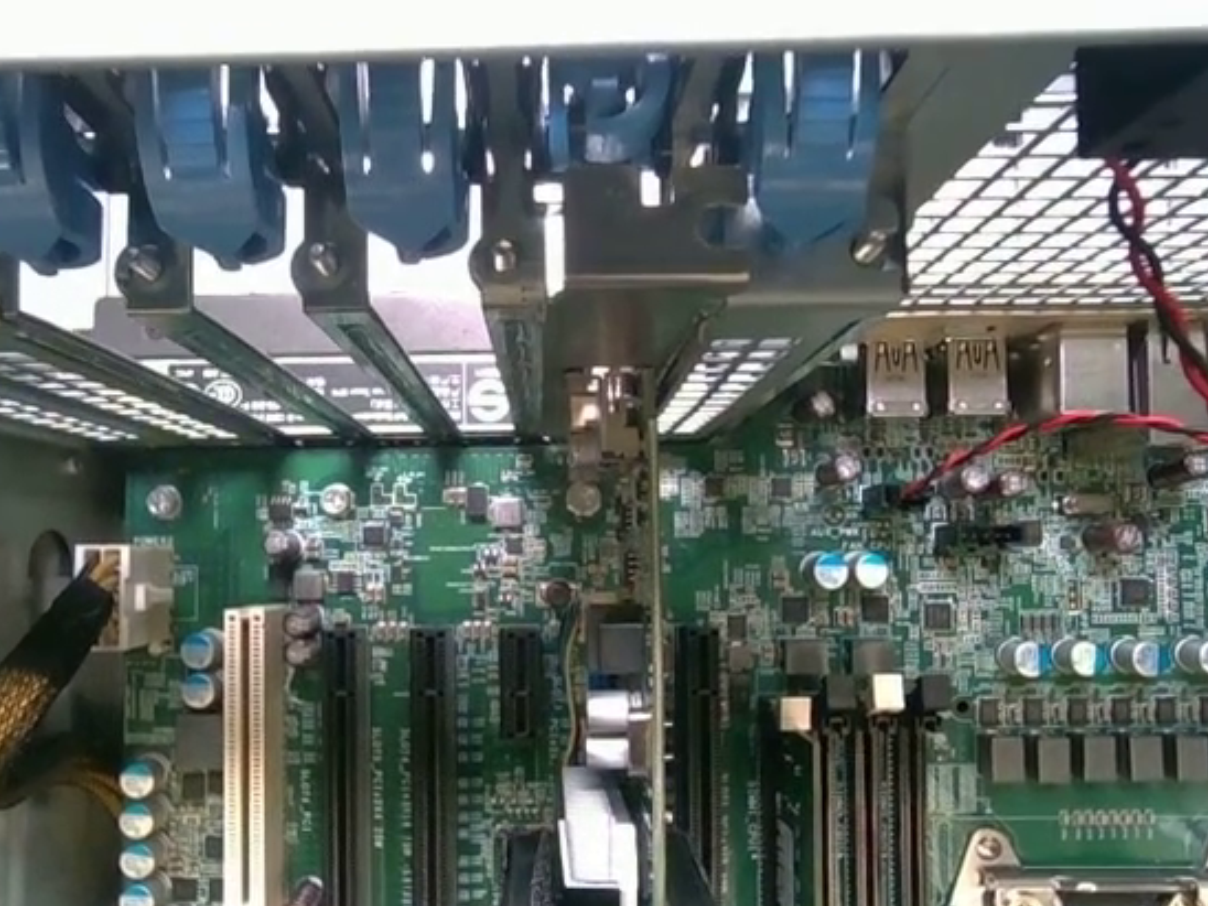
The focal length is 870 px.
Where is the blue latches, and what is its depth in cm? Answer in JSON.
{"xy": [402, 157], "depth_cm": 8.3}
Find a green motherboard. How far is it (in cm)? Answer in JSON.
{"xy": [1061, 565], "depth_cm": 20.3}
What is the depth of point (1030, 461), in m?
0.203
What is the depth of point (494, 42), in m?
0.056
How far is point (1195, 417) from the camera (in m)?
0.174
